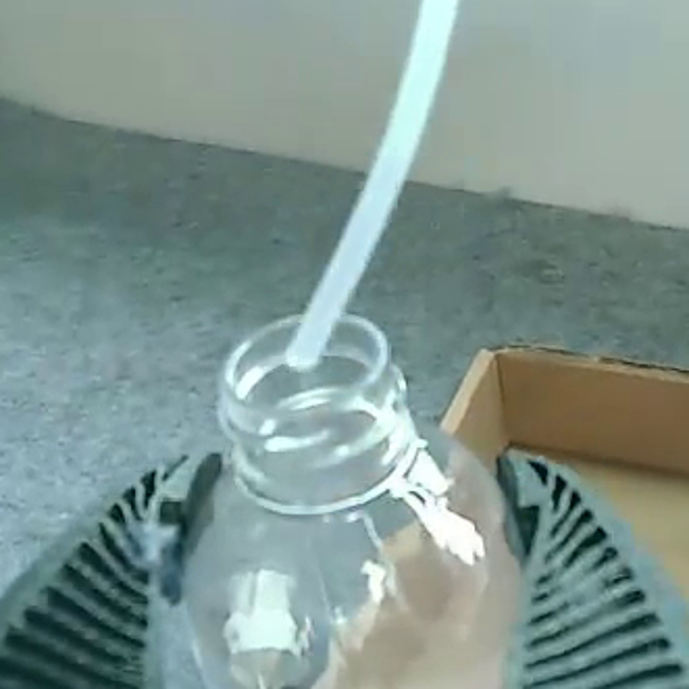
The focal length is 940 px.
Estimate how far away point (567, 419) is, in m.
0.323
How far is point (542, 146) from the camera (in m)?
0.486
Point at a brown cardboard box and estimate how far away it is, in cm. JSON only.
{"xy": [662, 440], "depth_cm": 31.2}
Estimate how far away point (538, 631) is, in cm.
9.3
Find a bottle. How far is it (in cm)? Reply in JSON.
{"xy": [352, 579], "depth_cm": 10.8}
